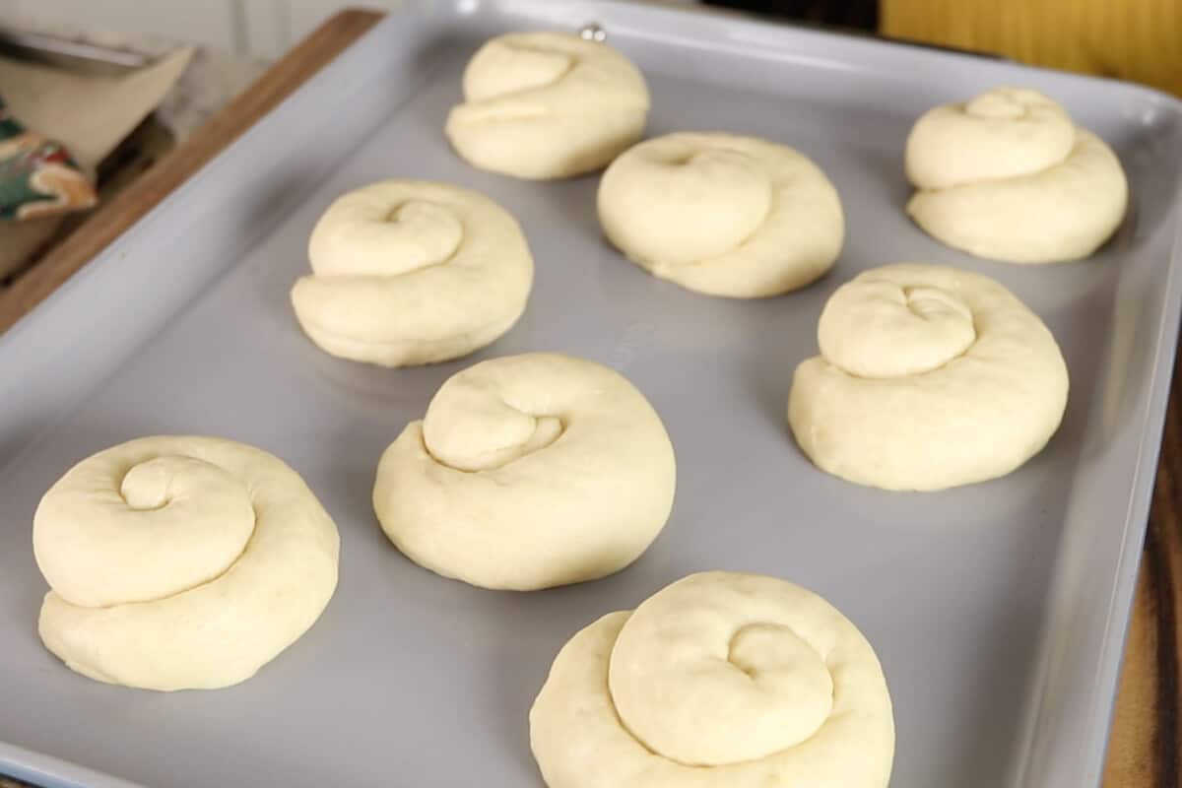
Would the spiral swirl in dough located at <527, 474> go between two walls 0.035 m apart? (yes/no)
no
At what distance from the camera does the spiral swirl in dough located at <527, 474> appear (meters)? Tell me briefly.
Approximately 0.55 m.
